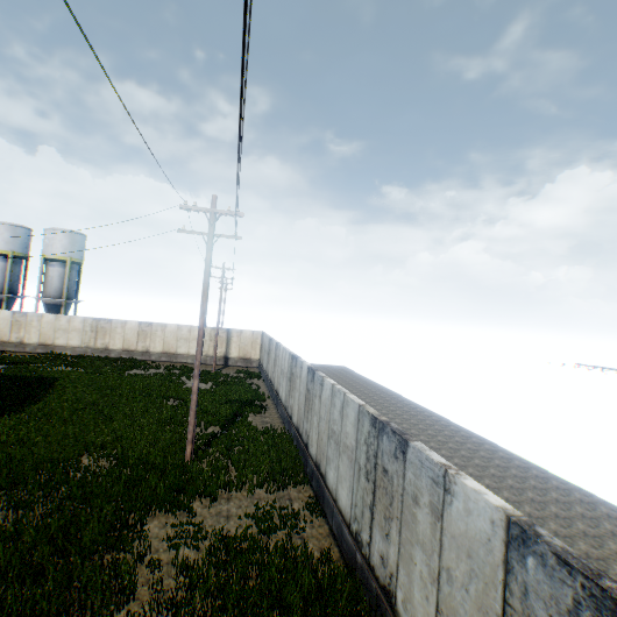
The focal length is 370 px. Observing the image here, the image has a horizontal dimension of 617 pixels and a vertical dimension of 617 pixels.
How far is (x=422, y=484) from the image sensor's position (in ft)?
20.2

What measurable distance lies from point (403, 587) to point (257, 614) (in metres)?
2.72

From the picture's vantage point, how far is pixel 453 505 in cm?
534

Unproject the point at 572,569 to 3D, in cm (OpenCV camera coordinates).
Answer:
(239, 238, 360)

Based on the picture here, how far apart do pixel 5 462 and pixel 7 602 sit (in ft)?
20.8

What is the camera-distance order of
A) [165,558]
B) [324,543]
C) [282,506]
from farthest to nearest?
[282,506], [324,543], [165,558]

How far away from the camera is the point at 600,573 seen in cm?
351

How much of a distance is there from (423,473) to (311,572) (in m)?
4.31

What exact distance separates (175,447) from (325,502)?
6.63 metres

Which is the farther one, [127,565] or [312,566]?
[312,566]

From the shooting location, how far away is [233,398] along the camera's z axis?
22.8m

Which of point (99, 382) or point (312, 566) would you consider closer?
point (312, 566)

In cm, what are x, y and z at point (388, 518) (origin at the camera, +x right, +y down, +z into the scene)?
(147, 395, 722)

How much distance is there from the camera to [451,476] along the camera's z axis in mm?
5447

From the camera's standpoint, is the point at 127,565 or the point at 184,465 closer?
the point at 127,565

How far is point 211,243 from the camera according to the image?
13.5 meters

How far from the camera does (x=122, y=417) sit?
16547 mm

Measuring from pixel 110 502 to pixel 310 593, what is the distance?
19.2ft

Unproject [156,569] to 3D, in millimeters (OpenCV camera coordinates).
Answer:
(-3349, 5725, 8200)

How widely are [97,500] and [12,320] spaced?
3159 cm

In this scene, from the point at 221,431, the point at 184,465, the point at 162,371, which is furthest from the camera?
the point at 162,371

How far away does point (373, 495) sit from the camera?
797 cm

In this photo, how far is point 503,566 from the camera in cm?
439
